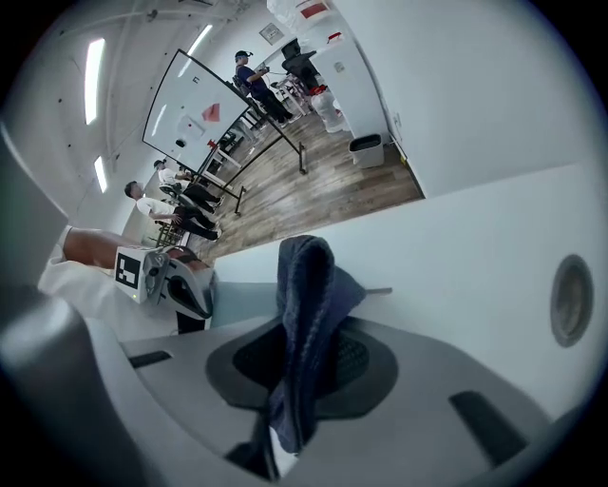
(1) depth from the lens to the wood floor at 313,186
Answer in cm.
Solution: About 128.4 centimeters from the camera.
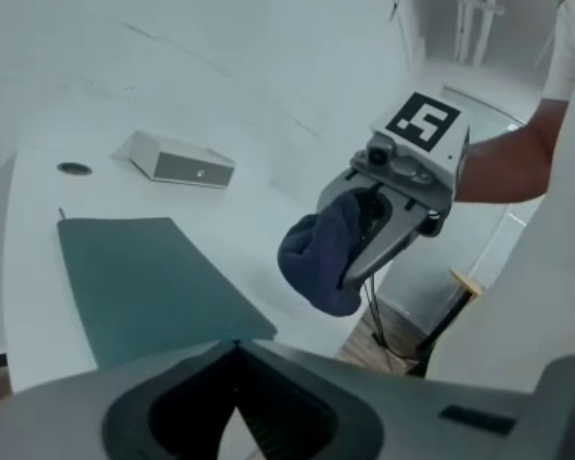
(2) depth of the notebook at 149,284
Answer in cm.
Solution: About 18.6 centimeters from the camera.
